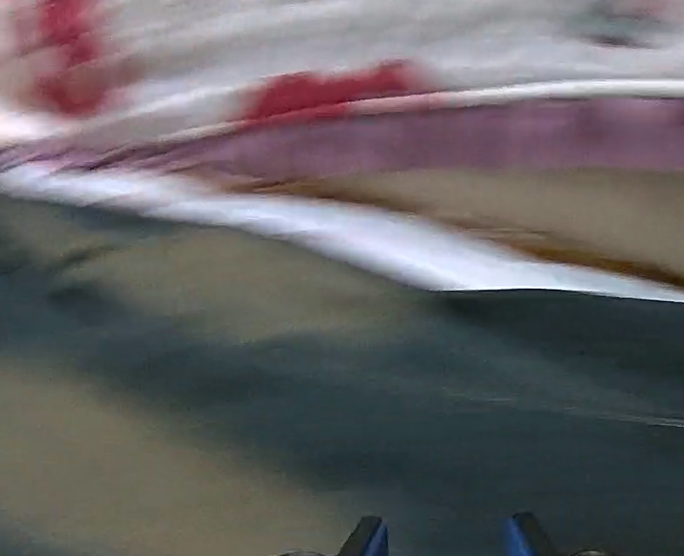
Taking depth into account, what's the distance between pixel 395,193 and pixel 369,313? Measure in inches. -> 5
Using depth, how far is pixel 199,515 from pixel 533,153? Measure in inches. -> 11
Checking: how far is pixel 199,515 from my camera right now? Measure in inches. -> 11
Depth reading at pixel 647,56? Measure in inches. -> 12
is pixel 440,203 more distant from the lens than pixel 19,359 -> yes
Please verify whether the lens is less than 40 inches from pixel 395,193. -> yes
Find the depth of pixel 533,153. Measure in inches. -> 15
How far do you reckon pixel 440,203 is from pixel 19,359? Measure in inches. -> 12
